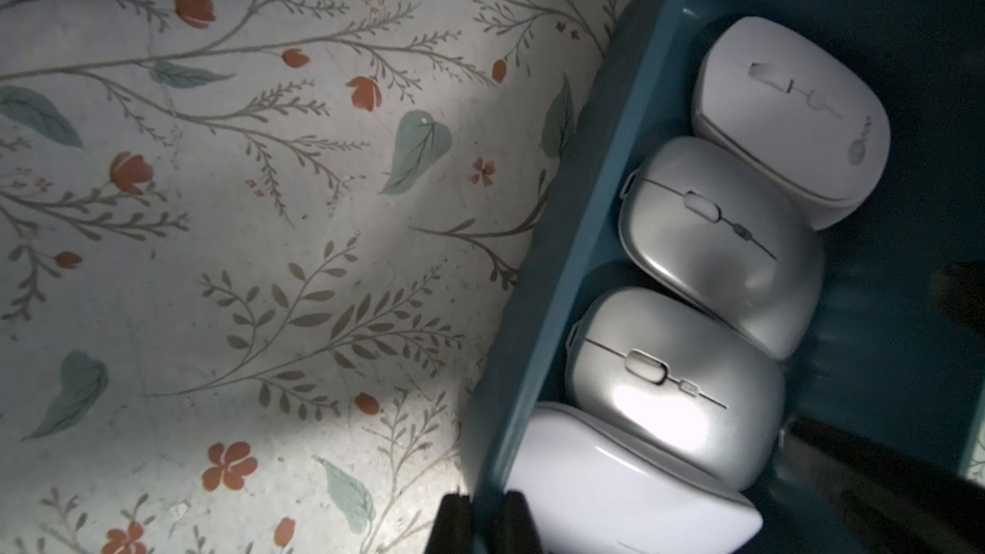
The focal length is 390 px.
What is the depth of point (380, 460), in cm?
14.3
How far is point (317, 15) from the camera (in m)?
0.134
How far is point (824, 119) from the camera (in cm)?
14.2
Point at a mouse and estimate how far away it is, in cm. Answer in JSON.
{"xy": [715, 233], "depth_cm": 13.3}
